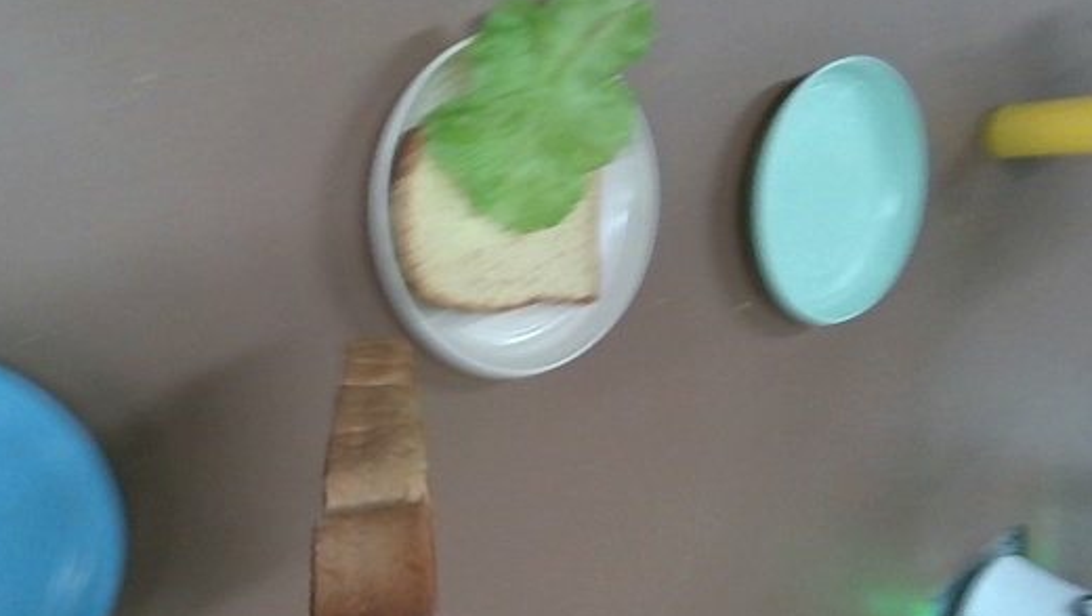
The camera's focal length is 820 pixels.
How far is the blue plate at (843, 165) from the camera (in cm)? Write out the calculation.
True span ≈ 19.5 cm
Edges: (840, 62), (840, 320)
Span in the image = 320 − 62 = 258 px
Distance = focal length × true span ÷ span in the image = 820 × 19.5 ÷ 258 = 62.0 cm
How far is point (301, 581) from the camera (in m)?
0.47
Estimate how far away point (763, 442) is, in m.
0.67
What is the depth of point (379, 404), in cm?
18.4
